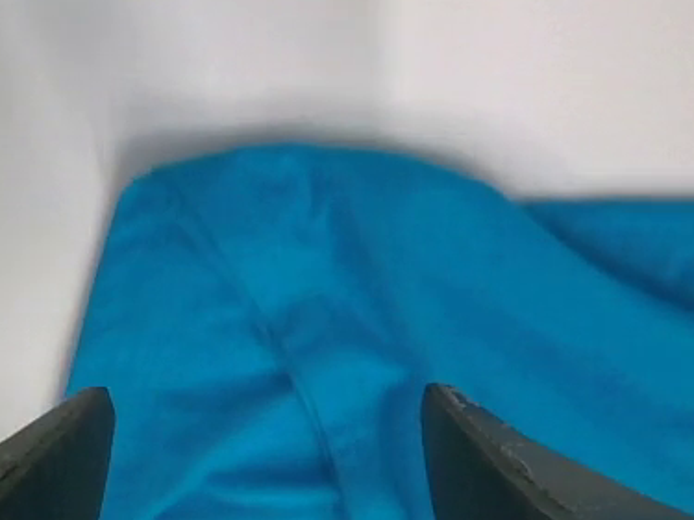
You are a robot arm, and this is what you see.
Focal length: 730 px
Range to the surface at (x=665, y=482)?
308 millimeters.

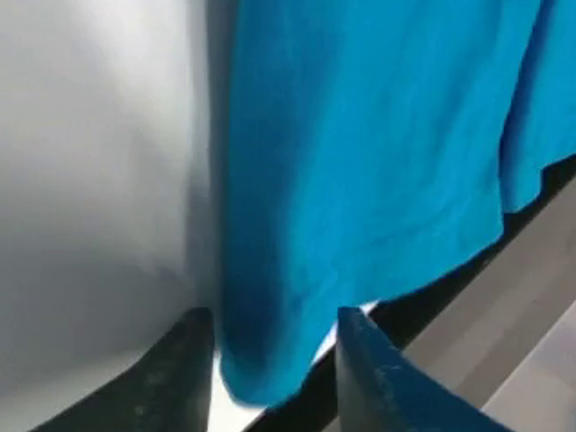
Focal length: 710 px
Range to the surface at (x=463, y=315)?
272 millimeters.

